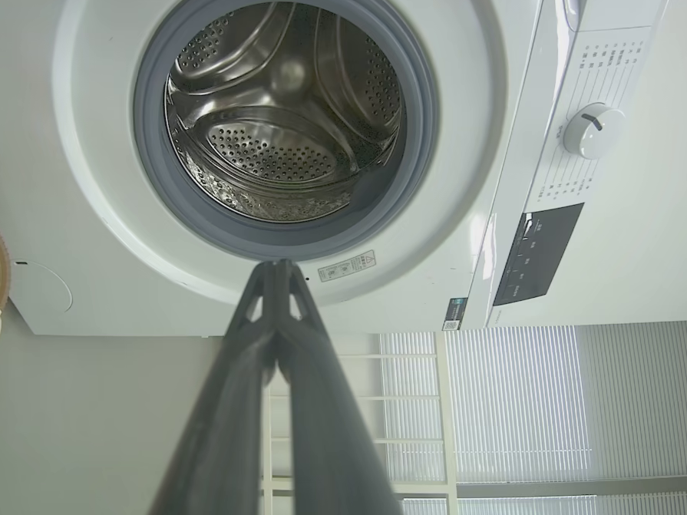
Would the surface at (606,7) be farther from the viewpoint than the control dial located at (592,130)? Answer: No.
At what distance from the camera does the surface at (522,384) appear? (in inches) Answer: 77.2 in.
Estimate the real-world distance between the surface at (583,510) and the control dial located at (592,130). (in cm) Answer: 205.2 cm.
